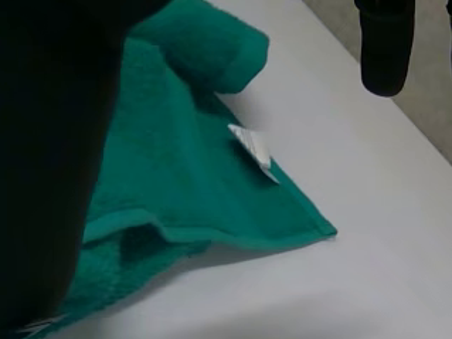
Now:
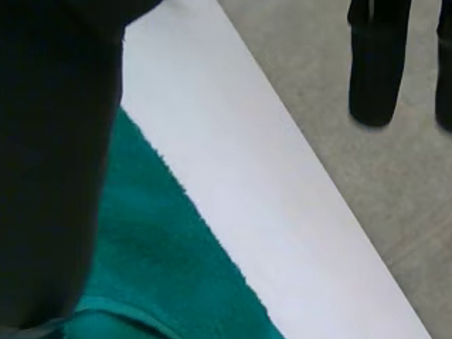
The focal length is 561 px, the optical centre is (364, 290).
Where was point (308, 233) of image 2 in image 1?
[377, 147]
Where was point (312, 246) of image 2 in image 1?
[383, 158]
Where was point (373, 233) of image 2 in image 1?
[438, 142]
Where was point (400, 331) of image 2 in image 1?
out of view
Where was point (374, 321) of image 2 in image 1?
out of view
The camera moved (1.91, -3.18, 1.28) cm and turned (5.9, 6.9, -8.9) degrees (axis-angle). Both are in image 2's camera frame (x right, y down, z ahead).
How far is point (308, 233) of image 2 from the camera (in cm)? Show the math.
Same point in image 1: (377, 147)
Lens distortion: small
Without the rotation = (377, 147) rotated by (-5.9, -6.9, 8.9) degrees = (327, 205)
Shift in y = 205 - 233 = -28 px
Pixels from centre = 205 - 290 = -85 px
Depth = (focal length × move down - pixels from centre × move ahead) / shift = (561 × (-3.18) - (-85) × 1.28) / (-28) = (-1783.98 - (-108.8)) / (-28) = -1675.18 / (-28) = 59.8 cm
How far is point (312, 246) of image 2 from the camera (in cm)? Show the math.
Same point in image 1: (383, 158)
Lens distortion: small
Without the rotation = (383, 158) rotated by (-5.9, -6.9, 8.9) degrees = (331, 217)
Shift in y = 217 - 246 = -29 px
Pixels from centre = 217 - 290 = -73 px
Depth = (focal length × move down - pixels from centre × move ahead) / shift = (561 × (-3.18) - (-73) × 1.28) / (-29) = (-1783.98 - (-93.44)) / (-29) = -1690.54 / (-29) = 58.3 cm
